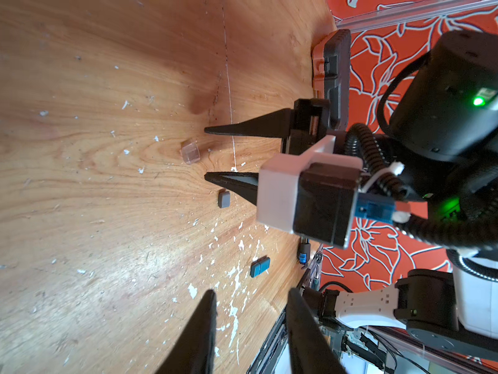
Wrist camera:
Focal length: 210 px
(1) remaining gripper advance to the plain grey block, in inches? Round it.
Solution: about 6 in
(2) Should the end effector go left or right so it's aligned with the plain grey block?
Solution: left
